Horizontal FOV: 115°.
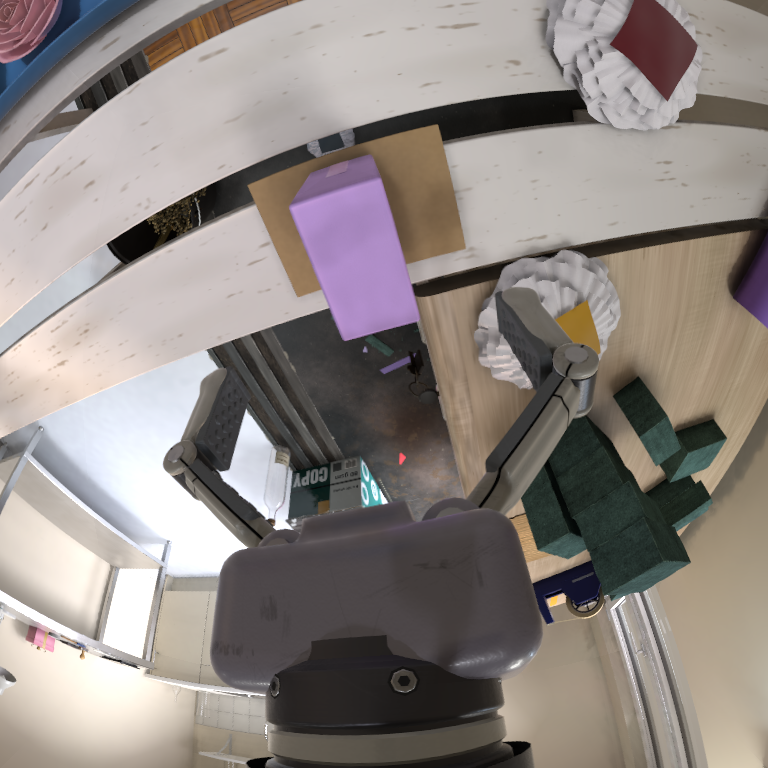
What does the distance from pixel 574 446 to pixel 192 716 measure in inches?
140.82

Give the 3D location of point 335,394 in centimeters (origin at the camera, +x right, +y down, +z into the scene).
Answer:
(-17.5, 3.8, 137.6)

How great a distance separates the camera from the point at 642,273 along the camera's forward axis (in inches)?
11.89

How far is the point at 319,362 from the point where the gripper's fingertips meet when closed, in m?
1.170

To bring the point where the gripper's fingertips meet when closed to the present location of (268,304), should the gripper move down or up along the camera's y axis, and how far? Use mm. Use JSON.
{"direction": "up", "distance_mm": 53}

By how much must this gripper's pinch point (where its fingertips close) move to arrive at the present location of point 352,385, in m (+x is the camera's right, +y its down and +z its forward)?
(-0.104, 0.019, 1.226)

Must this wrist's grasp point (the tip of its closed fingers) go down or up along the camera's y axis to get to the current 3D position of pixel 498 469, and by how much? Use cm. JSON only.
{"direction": "down", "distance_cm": 3.0}

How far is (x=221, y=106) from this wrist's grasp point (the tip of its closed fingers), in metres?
0.216

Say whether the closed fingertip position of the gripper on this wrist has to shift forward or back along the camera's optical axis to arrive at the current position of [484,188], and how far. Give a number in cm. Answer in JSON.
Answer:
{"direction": "forward", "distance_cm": 12.4}

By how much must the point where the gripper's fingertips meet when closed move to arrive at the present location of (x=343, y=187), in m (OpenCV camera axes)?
(-0.011, -0.076, 0.029)

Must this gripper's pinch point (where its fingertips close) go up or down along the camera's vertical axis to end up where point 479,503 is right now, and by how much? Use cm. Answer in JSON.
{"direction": "down", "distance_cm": 3.7}

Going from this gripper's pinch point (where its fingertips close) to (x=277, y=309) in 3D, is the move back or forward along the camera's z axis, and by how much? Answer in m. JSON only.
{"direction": "forward", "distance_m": 0.180}

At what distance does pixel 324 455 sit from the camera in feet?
5.270

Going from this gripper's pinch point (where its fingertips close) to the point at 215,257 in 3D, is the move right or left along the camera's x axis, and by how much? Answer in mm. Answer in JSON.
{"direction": "left", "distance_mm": 126}

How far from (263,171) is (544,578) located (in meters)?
1.273

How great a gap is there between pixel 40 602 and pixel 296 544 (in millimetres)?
2705

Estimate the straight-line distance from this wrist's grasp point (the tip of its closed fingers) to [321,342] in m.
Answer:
1.121

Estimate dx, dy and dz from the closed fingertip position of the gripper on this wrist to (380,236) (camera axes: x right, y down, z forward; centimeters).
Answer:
(0.6, -5.7, 4.5)

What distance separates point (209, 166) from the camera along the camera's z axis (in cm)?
22.5

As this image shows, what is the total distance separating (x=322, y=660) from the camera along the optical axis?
43 mm
